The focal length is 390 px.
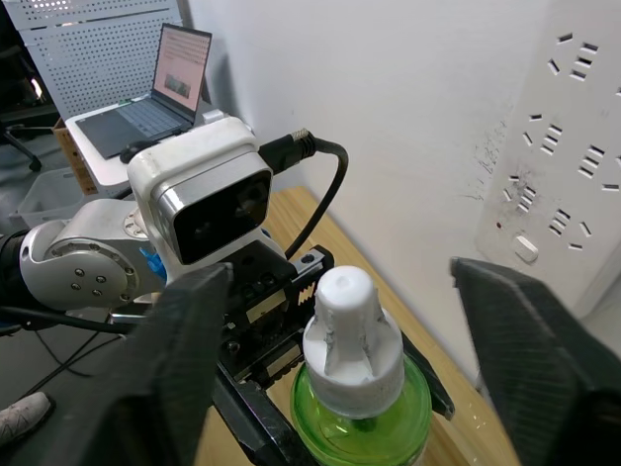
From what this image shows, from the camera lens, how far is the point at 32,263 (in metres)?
0.229

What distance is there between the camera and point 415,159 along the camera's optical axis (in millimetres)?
366

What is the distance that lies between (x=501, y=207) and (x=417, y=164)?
0.426ft

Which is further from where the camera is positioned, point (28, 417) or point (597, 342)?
point (28, 417)

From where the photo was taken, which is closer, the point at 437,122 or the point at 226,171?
the point at 226,171

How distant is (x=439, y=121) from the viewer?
318 mm

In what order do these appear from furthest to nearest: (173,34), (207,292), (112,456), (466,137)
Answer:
(173,34)
(466,137)
(207,292)
(112,456)

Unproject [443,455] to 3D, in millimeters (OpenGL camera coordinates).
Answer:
(120, -201, -347)

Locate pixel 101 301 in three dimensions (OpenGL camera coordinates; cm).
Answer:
(-13.3, -4.4, -24.6)

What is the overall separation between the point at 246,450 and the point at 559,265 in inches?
7.69

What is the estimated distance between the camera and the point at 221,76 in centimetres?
96.8

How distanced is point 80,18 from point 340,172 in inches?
49.40

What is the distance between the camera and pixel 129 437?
65 millimetres

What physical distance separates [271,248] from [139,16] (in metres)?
1.244

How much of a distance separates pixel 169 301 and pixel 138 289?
0.183 m

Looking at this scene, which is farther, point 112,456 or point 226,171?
point 226,171

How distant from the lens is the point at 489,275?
0.089 metres

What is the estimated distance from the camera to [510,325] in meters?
0.077

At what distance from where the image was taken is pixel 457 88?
0.289 meters

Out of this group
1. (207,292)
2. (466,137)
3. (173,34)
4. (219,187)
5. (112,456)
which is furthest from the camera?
(173,34)

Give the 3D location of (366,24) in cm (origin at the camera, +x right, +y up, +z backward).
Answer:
(5.4, 20.0, -36.9)

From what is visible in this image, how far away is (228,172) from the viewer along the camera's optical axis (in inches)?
5.26
